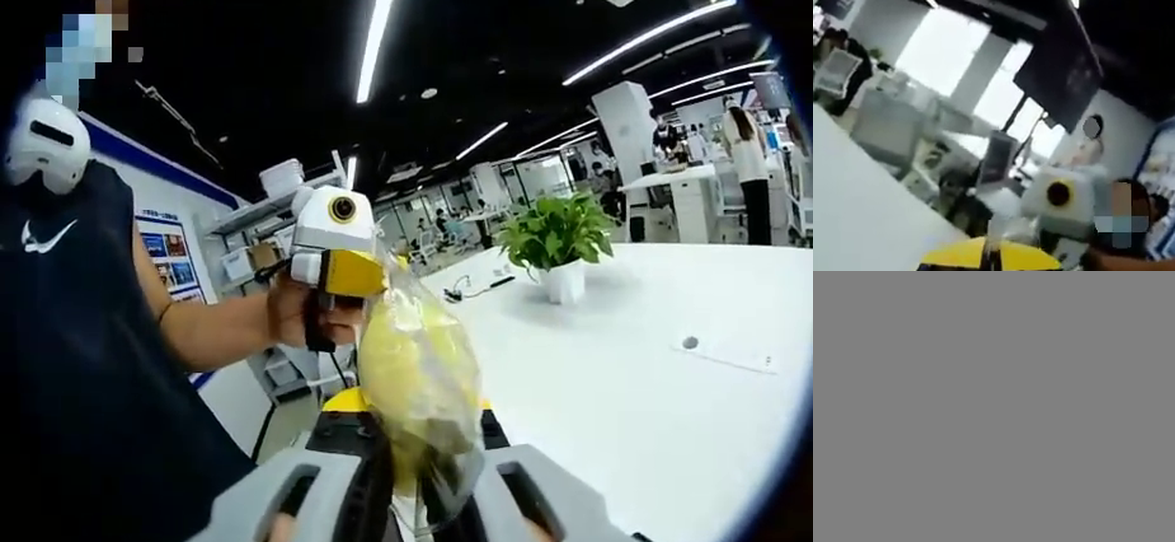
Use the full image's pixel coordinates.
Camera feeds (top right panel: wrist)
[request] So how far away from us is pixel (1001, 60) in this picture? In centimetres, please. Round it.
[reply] 484 centimetres.
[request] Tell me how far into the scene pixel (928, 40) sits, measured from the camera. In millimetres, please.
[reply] 5133 millimetres.
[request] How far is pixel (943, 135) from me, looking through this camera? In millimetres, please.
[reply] 2384 millimetres.
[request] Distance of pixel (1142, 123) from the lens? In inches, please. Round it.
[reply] 158 inches.
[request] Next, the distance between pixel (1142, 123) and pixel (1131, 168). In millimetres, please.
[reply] 806 millimetres.
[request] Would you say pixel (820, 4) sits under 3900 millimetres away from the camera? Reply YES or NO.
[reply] YES.
